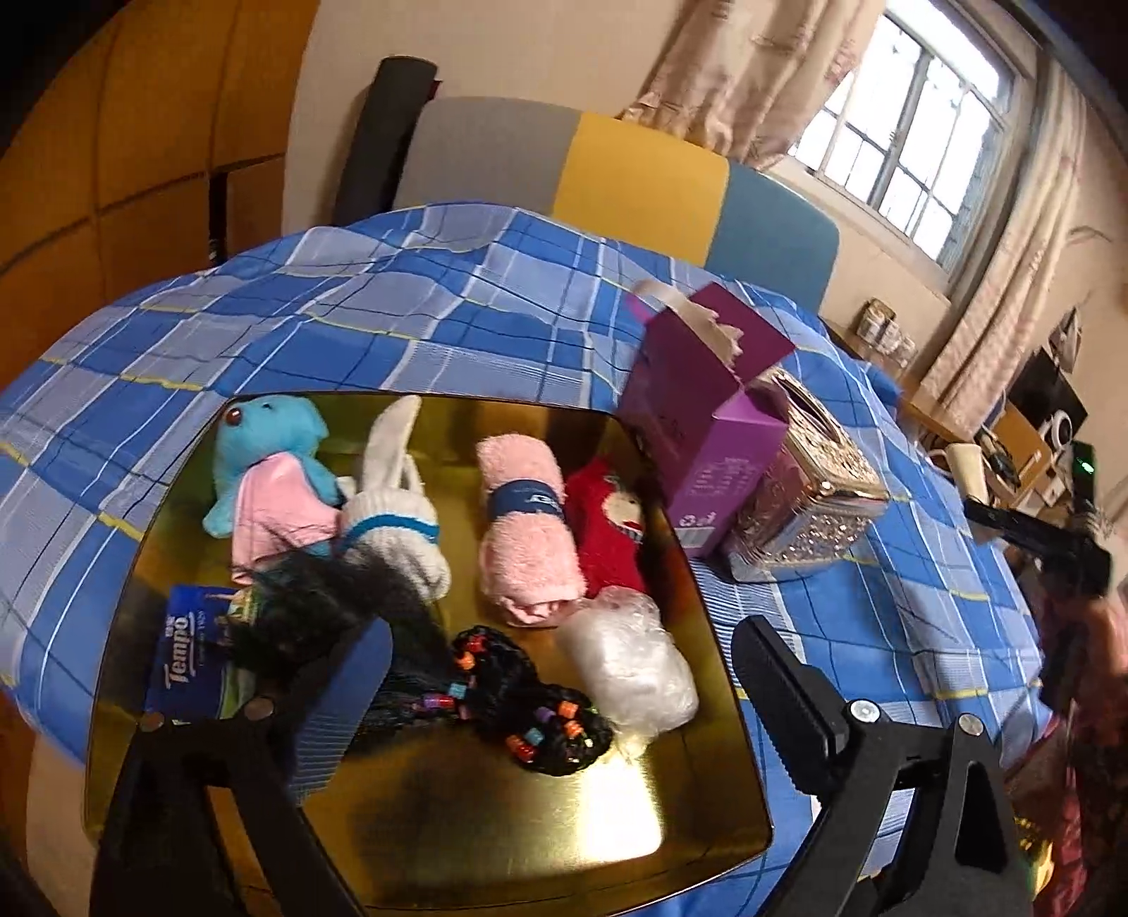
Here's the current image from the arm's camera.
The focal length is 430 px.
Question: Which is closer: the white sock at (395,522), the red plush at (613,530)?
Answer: The white sock

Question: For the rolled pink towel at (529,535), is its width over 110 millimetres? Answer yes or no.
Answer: No

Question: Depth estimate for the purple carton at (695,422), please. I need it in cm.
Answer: About 21.8 centimetres

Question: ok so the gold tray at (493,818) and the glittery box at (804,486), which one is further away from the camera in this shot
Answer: The glittery box

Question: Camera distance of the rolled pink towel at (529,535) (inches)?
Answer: About 8.6 inches

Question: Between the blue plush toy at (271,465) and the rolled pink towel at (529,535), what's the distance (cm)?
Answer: About 14.7 centimetres

